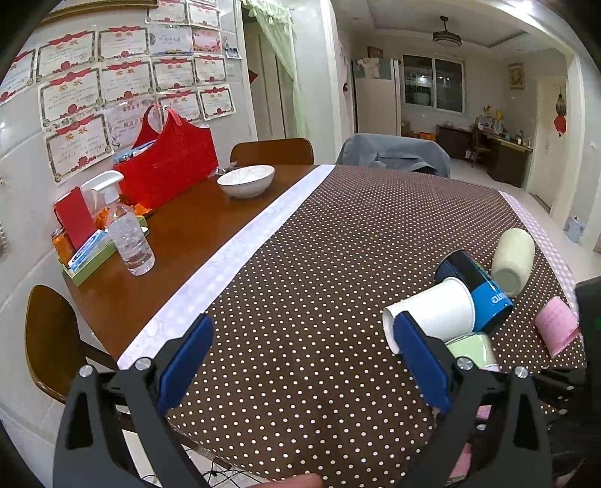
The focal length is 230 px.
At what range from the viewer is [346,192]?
0.580 metres

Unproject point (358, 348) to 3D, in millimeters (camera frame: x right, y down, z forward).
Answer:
(62, 108, 236)

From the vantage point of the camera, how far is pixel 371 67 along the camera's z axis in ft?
8.579

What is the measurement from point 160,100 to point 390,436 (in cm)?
124.5

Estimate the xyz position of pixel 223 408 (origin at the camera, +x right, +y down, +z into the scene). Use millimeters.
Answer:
(-80, 160, 186)

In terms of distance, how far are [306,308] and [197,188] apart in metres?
0.689

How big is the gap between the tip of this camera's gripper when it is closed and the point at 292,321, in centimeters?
15.6

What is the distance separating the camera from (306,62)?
5.736ft

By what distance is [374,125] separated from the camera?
127.20 inches

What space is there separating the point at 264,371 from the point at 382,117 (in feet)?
12.776

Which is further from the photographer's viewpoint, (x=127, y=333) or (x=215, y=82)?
(x=215, y=82)

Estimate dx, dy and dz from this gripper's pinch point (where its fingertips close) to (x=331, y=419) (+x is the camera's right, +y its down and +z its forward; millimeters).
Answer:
(28, 123, 42)

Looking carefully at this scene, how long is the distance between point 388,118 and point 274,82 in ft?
6.830

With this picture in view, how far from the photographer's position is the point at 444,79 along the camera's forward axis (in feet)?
9.908

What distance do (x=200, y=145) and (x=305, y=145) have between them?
17.98 inches

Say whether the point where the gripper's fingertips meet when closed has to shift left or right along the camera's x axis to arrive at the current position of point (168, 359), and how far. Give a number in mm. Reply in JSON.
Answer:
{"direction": "left", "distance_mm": 52}

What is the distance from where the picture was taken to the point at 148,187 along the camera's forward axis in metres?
0.632

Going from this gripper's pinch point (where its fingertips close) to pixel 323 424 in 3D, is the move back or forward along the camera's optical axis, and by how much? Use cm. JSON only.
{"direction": "forward", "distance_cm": 3.9}

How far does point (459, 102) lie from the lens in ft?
10.398

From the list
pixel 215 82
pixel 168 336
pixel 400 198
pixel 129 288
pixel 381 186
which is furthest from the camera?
pixel 215 82

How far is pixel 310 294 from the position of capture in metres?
0.313

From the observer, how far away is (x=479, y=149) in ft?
9.577

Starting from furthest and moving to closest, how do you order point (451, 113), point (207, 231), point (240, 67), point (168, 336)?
point (451, 113) > point (240, 67) > point (207, 231) > point (168, 336)

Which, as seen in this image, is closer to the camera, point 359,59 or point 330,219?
point 330,219

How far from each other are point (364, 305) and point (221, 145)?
4.158ft

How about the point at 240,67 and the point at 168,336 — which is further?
the point at 240,67

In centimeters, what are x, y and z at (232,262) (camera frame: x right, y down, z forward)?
(-11.9, 1.9, 38.4)
